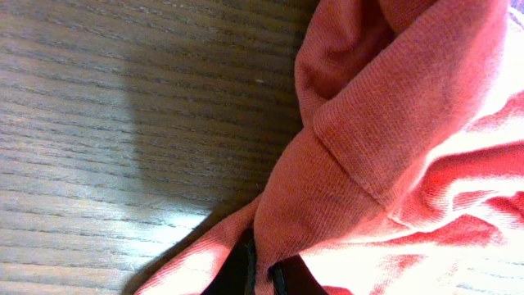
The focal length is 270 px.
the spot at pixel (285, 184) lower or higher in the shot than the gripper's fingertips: higher
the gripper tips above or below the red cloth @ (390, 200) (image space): below
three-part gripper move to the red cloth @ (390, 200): 0.041 m right, 0.020 m up, 0.002 m back
